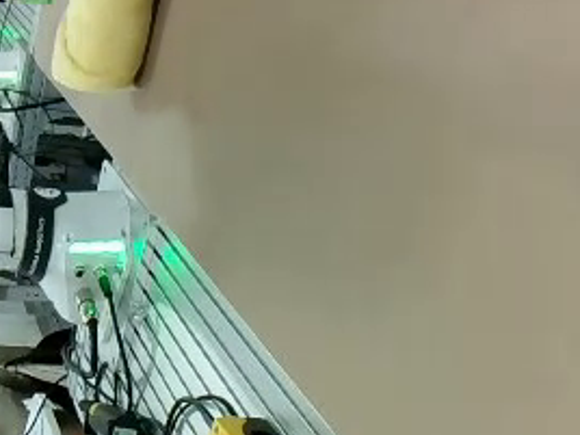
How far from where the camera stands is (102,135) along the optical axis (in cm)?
75.8

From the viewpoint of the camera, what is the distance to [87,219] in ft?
3.408

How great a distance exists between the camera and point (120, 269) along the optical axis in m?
1.037

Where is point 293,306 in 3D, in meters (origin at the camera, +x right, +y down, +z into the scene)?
(0.002, 0.048, 0.423)

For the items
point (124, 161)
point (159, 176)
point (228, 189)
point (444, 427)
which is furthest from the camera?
point (124, 161)

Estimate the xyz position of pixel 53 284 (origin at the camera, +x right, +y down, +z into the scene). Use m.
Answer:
(-0.325, 0.089, 1.041)

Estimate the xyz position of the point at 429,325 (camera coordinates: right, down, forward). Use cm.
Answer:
(6.0, 4.6, 32.9)

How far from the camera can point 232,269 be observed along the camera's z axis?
49.2cm

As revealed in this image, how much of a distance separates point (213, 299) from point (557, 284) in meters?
0.596

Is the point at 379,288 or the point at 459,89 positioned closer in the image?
the point at 459,89

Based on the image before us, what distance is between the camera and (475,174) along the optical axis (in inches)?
12.39

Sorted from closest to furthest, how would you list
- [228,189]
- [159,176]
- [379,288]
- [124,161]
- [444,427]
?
[444,427]
[379,288]
[228,189]
[159,176]
[124,161]

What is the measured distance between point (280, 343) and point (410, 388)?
0.368 ft

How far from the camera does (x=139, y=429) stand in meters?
0.947

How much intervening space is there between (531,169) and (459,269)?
0.053 meters

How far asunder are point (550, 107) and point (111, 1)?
1.443 feet

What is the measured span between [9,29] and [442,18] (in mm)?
2292

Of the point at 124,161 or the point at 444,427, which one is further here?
the point at 124,161

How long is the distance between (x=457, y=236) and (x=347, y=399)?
10.4 cm

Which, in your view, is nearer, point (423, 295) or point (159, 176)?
point (423, 295)

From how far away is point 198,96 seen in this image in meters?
0.564

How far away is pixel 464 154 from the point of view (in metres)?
0.321

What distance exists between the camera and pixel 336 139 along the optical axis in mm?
404
